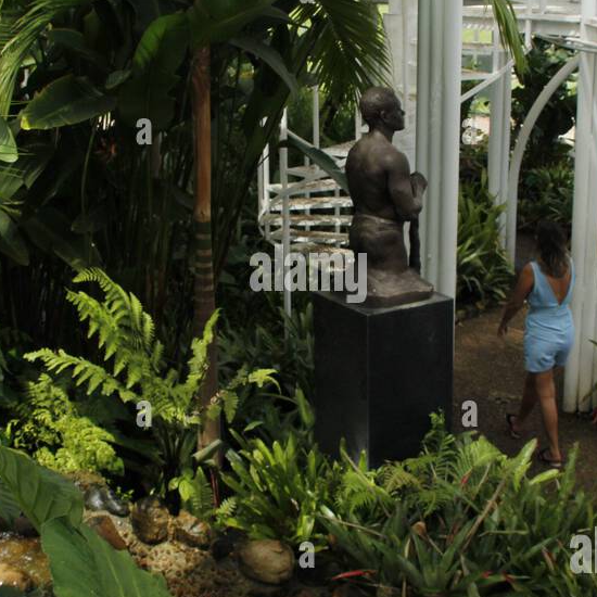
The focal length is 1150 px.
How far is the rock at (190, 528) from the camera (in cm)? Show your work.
Edge pixels: (172, 522), (212, 542)
Physical span ≈ 20.4 cm
Span in the image = √((212 - 172)² + (542 - 522)²) = 45 px
Depth = focal length · physical span / span in the image = 1150 · 20.4 / 45 = 521.3 cm
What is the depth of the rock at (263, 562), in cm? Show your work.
Edge pixels: (239, 561), (295, 561)
Physical span ≈ 24.3 cm
Span in the image = 295 - 239 = 56 px
Depth = focal length · physical span / span in the image = 1150 · 24.3 / 56 = 499.0 cm
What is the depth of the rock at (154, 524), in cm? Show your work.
Edge pixels: (151, 497), (151, 545)
Physical span ≈ 22.3 cm
Span in the image = 545 - 497 = 48 px
Depth = focal length · physical span / span in the image = 1150 · 22.3 / 48 = 534.3 cm
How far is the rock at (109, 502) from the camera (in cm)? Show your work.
Edge pixels: (84, 496), (127, 507)
Physical span ≈ 20.8 cm
Span in the image = √((127 - 84)² + (507 - 496)²) = 44 px
Depth = focal length · physical span / span in the image = 1150 · 20.8 / 44 = 543.6 cm
